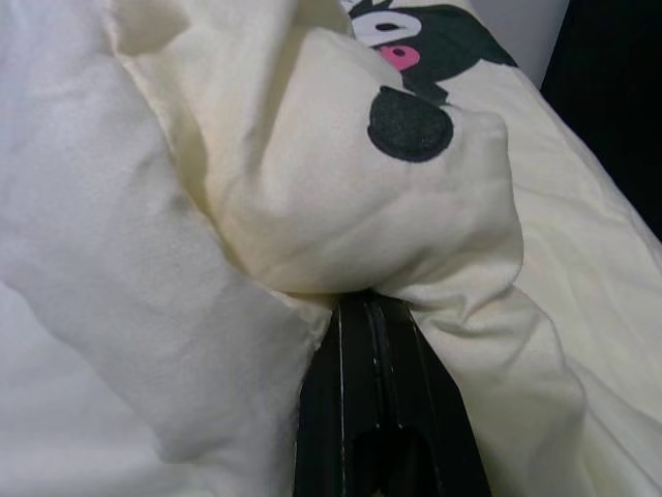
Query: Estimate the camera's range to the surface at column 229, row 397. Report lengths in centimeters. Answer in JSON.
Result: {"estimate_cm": 7.6}
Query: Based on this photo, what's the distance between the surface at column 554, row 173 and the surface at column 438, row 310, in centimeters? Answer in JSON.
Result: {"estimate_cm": 14.0}
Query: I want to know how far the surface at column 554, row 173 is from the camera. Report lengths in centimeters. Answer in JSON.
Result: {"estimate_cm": 20.1}
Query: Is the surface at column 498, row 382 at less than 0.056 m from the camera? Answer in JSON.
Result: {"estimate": false}
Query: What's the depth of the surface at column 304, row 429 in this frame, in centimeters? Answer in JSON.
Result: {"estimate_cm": 6.7}
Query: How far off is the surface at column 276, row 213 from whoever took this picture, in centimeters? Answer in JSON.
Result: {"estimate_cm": 8.1}
